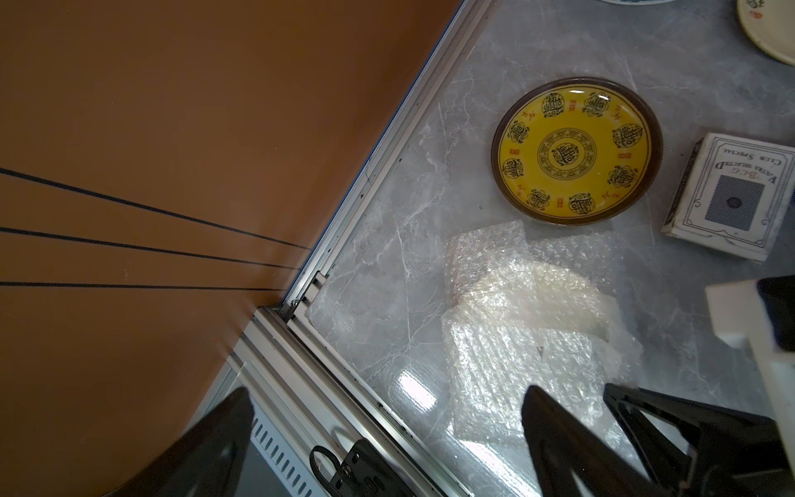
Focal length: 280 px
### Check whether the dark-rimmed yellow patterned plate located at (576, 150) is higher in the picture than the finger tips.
yes

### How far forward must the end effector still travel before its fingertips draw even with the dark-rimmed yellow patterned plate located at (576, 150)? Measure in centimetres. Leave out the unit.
24

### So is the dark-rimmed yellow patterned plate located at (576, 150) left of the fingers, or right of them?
right

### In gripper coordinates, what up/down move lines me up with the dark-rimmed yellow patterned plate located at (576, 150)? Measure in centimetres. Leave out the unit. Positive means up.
4

